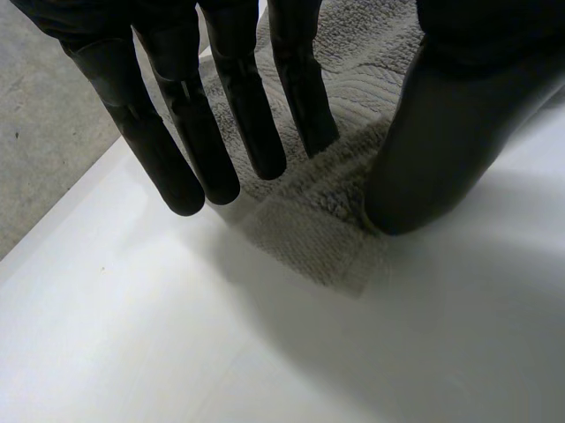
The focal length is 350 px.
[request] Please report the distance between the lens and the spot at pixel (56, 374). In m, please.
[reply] about 0.182 m
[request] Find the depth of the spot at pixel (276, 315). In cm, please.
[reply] about 11.9 cm
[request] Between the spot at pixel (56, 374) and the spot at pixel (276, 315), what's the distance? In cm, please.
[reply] about 14.2 cm
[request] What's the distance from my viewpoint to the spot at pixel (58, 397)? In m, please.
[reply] about 0.166 m
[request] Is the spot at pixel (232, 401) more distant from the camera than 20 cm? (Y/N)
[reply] N
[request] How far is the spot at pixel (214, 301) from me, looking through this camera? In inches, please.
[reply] about 5.6 in
